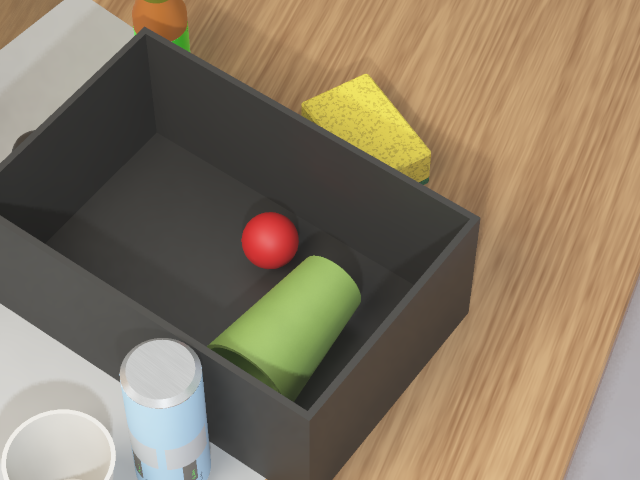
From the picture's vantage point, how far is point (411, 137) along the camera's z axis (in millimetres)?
1396

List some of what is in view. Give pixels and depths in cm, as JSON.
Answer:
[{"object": "can", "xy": [166, 411], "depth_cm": 115.5}, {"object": "cup", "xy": [291, 326], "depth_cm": 125.9}]

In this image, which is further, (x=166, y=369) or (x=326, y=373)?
(x=326, y=373)

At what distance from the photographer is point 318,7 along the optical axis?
5.012 ft

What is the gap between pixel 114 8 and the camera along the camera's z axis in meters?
1.526

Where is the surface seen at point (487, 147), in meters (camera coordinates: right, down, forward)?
(0.133, -0.074, 1.441)

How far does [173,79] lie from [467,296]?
27.7 centimetres

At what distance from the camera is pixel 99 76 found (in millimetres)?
1325

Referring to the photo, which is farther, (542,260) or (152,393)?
(542,260)

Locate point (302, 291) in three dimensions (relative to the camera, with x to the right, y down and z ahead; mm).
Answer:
(-12, 36, 1277)

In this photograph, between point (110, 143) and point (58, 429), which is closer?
point (58, 429)

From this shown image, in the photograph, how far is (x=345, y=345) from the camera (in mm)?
1328

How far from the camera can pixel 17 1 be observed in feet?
7.289

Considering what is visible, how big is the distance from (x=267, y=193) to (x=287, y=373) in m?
0.201

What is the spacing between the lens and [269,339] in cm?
124.9

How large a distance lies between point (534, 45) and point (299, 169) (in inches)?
10.70

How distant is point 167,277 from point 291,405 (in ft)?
0.770

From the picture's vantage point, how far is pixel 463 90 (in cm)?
147.5
